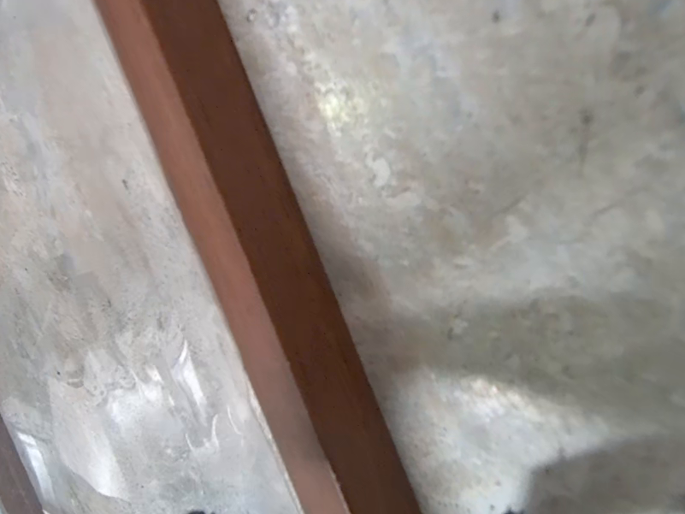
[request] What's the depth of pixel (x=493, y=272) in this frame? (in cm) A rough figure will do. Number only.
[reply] 9
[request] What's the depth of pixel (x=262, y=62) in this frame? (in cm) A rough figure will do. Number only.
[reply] 10
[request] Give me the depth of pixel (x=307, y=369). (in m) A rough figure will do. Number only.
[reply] 0.11
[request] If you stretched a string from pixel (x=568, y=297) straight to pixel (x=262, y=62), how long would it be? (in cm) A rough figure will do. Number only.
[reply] 7
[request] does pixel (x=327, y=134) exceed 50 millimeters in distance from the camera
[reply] Yes
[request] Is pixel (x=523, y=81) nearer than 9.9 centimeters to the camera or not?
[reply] Yes
